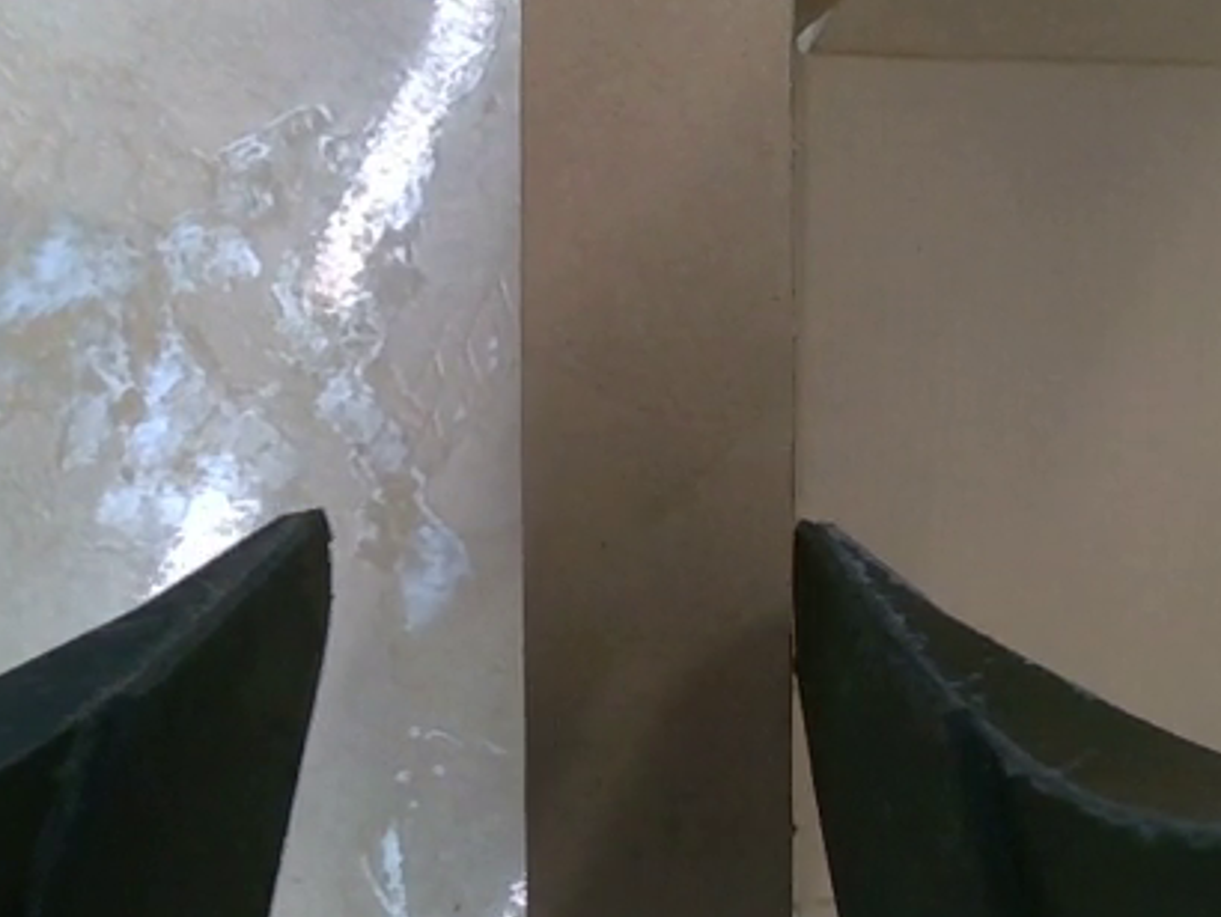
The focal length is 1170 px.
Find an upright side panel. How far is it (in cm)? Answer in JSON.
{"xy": [656, 367], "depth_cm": 12.2}
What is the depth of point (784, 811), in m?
0.122
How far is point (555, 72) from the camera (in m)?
0.123
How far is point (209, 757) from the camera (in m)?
0.106
